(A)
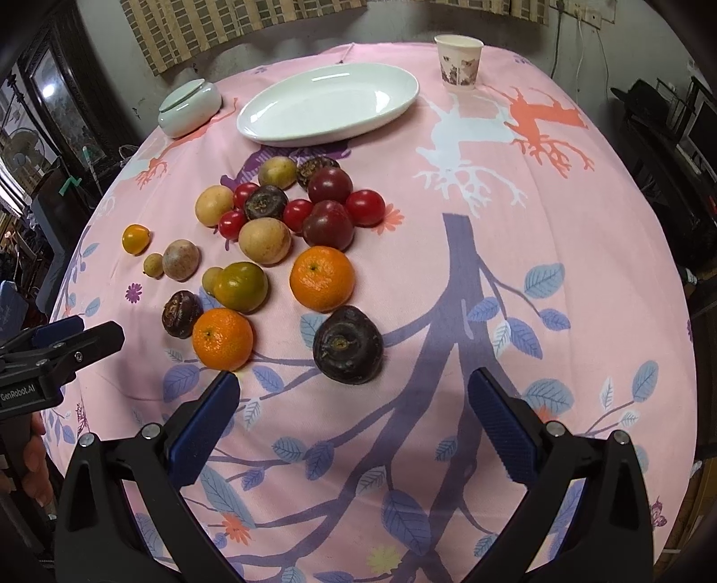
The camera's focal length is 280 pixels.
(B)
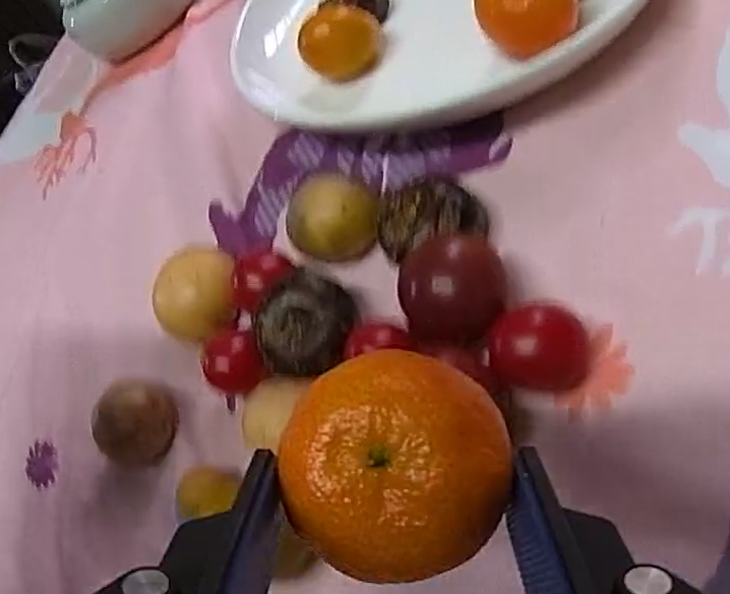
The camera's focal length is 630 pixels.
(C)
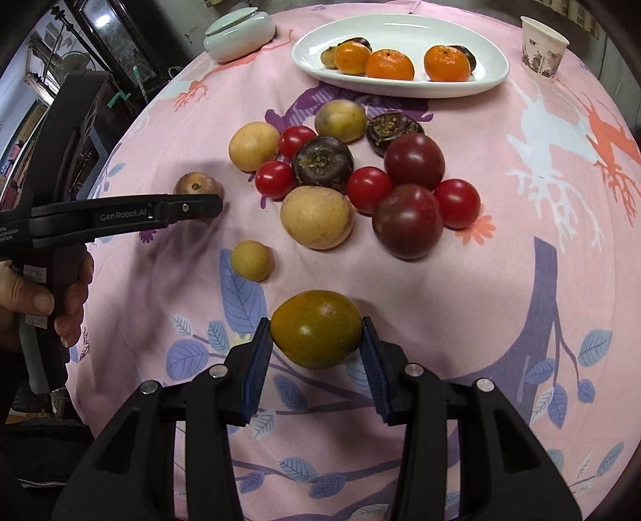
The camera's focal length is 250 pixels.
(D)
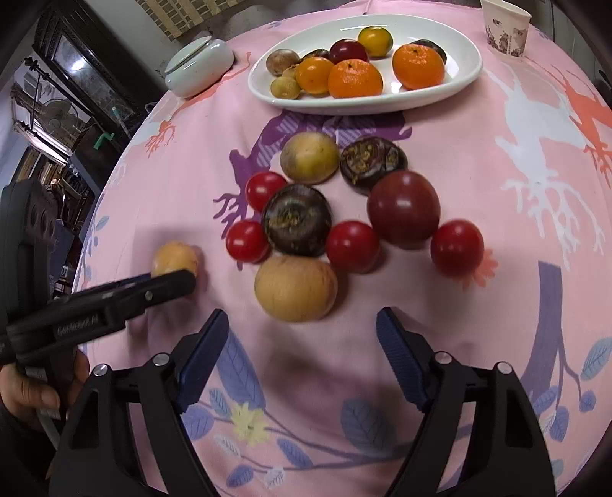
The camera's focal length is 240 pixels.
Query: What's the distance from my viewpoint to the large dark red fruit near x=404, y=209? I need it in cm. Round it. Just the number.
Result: 10
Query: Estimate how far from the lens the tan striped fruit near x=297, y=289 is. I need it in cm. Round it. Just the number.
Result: 10
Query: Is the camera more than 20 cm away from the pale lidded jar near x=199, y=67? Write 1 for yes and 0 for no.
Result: 1
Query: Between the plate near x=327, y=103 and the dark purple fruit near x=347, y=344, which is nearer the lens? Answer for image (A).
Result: dark purple fruit
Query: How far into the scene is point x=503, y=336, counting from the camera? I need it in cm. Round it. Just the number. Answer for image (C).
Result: 11
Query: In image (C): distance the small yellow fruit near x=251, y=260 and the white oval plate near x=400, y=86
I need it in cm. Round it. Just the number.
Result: 17
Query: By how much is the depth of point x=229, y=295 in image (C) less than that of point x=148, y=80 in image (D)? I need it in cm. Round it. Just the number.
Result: 72
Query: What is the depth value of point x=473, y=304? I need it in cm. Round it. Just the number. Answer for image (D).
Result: 10
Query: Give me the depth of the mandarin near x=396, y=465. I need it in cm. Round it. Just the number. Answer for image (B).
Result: 10
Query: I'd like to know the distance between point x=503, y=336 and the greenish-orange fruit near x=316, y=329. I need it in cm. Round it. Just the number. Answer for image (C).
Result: 11
